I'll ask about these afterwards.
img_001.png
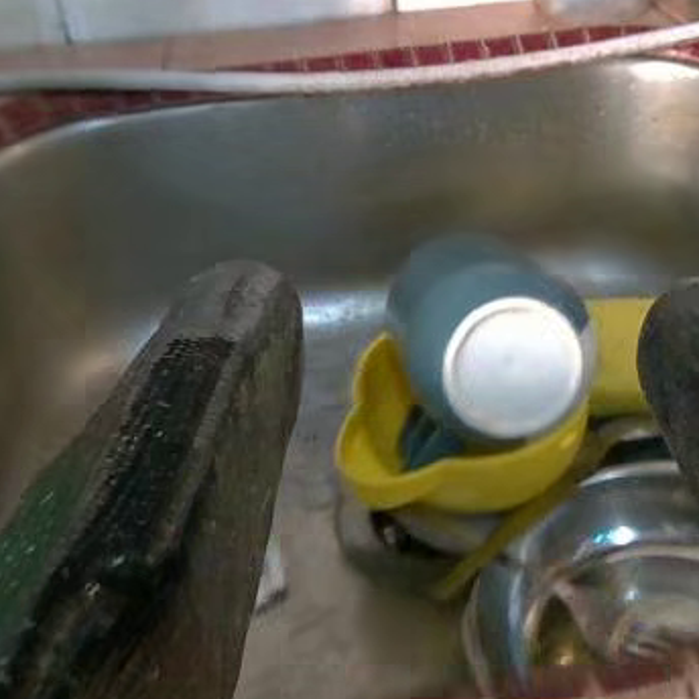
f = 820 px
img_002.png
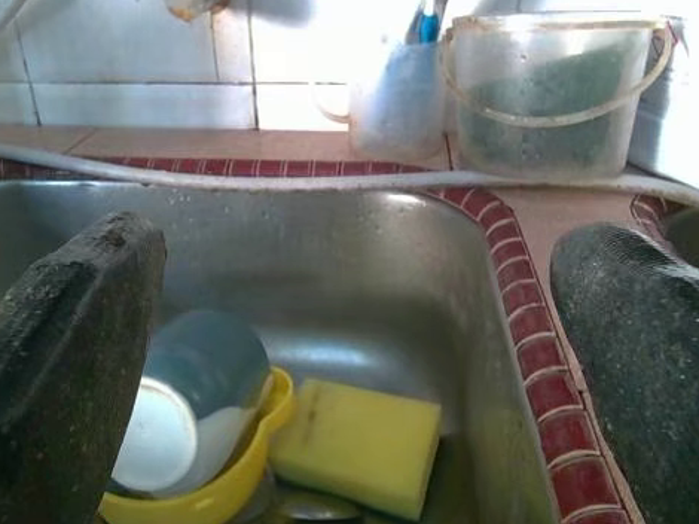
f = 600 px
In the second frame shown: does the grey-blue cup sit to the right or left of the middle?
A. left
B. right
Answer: A
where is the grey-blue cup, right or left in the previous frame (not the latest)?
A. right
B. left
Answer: A
